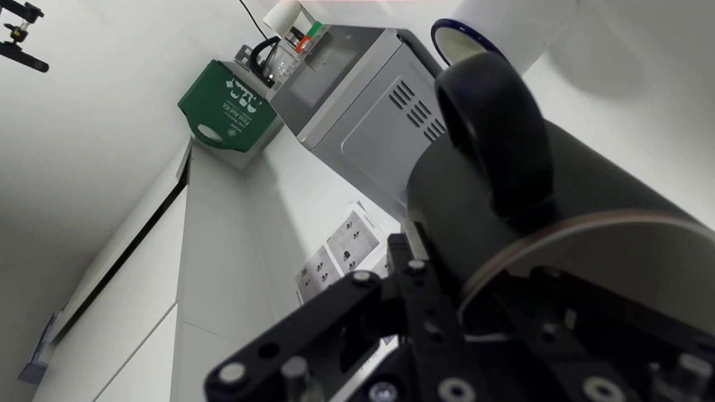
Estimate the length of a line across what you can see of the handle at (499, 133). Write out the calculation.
Real size ≈ 4.9 cm
Edge pixels: (463, 60), (535, 204)
Size in the image = √((535 − 463)² + (204 − 60)²) = 161 px
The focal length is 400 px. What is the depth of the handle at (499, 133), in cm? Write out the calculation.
Distance from the camera = focal length × real size / size in the image = 400 × 4.9 / 161 = 12.2 cm
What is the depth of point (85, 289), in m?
1.131
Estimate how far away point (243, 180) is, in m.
1.425
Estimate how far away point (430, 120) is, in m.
0.644
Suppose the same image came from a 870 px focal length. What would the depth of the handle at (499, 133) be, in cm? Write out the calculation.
Distance from the camera = focal length × real size / size in the image = 870 × 4.9 / 161 = 26.5 cm
